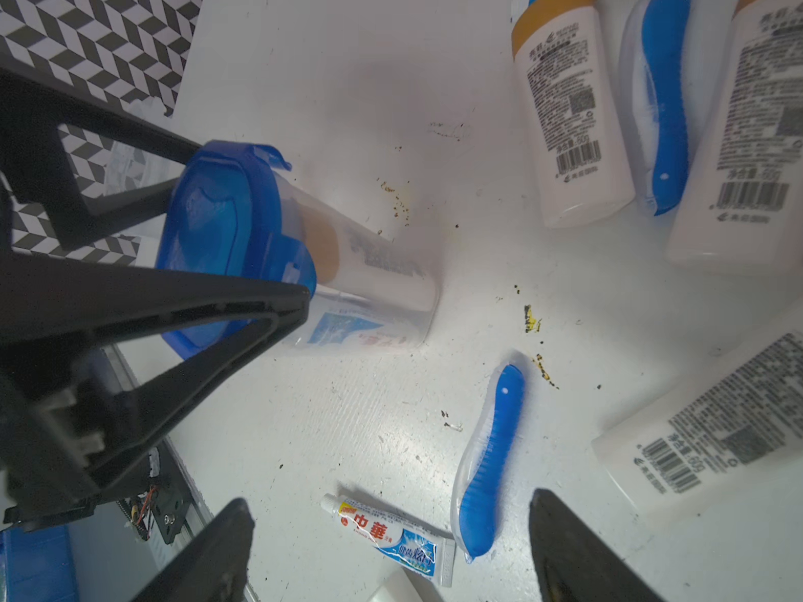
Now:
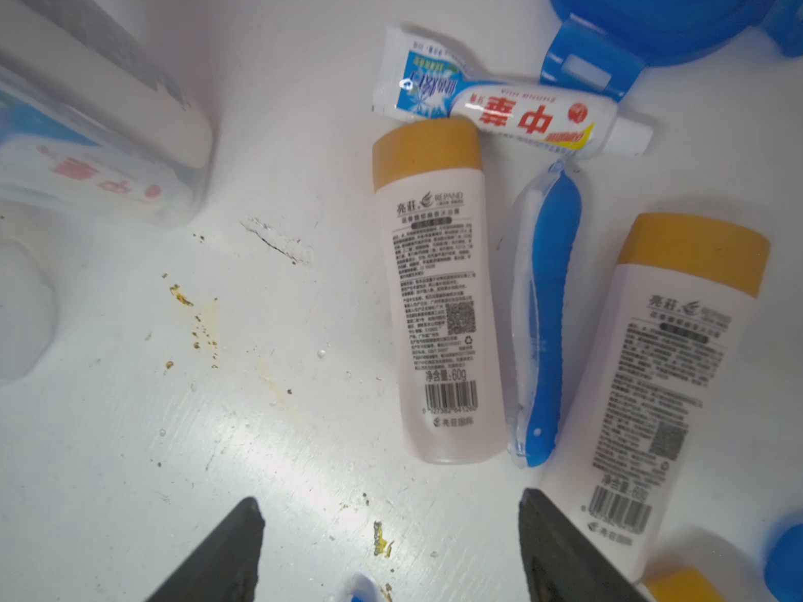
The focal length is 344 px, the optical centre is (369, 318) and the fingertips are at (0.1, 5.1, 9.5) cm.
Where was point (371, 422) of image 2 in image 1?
[519, 229]
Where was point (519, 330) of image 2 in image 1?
[639, 106]
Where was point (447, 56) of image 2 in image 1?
out of view
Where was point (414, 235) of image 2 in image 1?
[542, 63]
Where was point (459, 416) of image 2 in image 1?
[585, 167]
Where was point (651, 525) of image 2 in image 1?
[794, 201]
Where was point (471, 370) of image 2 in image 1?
[593, 134]
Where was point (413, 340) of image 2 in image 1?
[545, 131]
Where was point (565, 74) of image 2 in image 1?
out of view
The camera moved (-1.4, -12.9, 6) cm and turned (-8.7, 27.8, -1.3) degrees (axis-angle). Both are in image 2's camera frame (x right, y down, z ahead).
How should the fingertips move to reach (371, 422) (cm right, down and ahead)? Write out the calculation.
Match in image 1: (519, 229)
Lens distortion: small
Corrected for the turn = (519, 229) rotated by (8.7, -27.8, 1.3) degrees = (348, 182)
Shift in y = 182 - 422 = -240 px
Pixels from centre = 182 - 318 = -136 px
Depth = (focal length * move down - pixels from centre * move ahead) / shift = (344 * (-12.9) - (-136) * 6) / (-240) = (-4437.6 - (-816)) / (-240) = -3621.6 / (-240) = 15.1 cm
Right of the camera: about 0.1 cm
Down from the camera: about 4.3 cm
Offset = (right, down, depth) - fingertips = (0.1, 4.3, 15.1) - (0.1, 5.1, 9.5) = (0.0, -0.8, 5.6) cm
Would closing now pinch that exact spot? no
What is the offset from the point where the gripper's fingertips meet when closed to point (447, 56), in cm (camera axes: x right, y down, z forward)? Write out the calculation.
Match in image 1: out of view, so can't triangulate
Depth: about 13.9 cm
Right of the camera: about 3.1 cm
Down from the camera: about -10.0 cm
Offset = (right, down, depth) - fingertips = (3.1, -10.0, 13.9) - (0.1, 5.1, 9.5) = (3.0, -15.1, 4.4) cm
Would closing now pinch that exact spot? no
